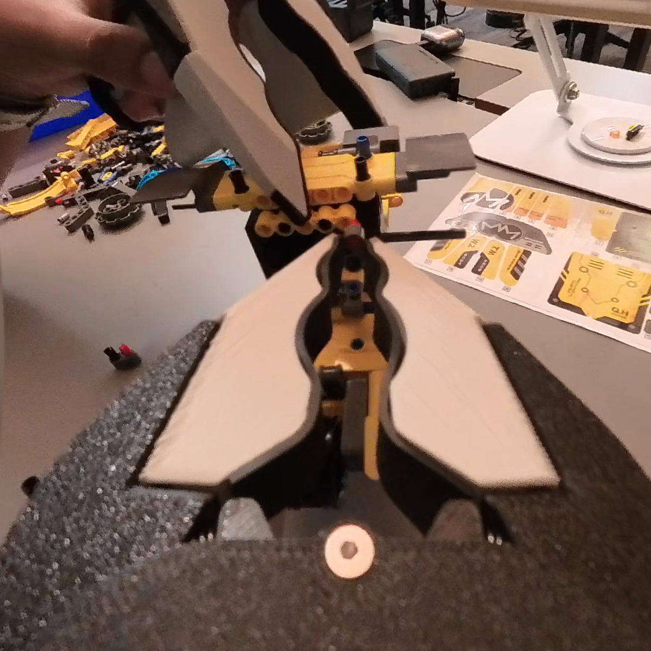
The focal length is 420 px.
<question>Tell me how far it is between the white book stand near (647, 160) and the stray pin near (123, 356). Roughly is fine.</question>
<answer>41 cm</answer>
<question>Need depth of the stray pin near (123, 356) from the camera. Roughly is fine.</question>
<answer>27 cm</answer>
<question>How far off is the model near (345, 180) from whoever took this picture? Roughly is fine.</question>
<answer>15 cm</answer>
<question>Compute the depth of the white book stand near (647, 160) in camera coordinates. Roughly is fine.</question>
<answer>31 cm</answer>
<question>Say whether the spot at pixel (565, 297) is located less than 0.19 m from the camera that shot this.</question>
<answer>no</answer>
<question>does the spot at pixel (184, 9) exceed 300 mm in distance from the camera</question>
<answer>no</answer>
